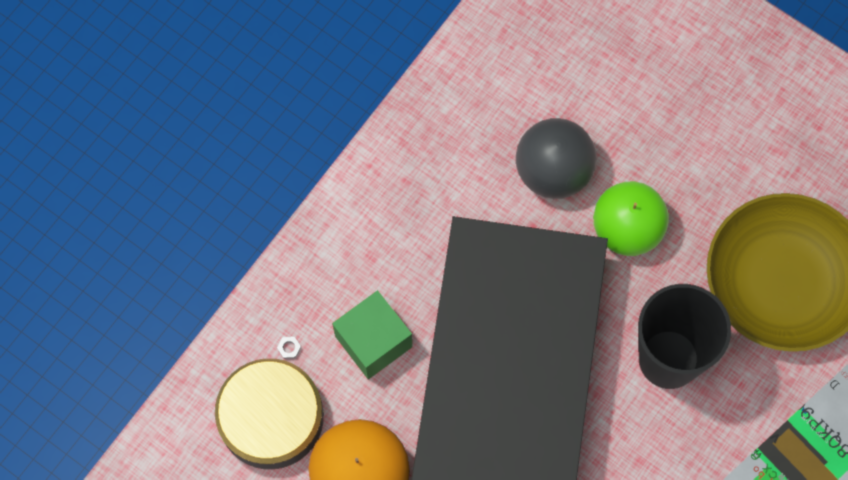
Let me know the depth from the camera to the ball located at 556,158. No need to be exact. 1.5m
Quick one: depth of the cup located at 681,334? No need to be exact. 1.5m
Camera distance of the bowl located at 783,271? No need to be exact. 1.5m
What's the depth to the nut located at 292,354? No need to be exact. 1.5m
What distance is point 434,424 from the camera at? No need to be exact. 1.5m
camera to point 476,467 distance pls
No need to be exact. 1.4m
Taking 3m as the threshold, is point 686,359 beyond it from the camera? no
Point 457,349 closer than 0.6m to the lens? no
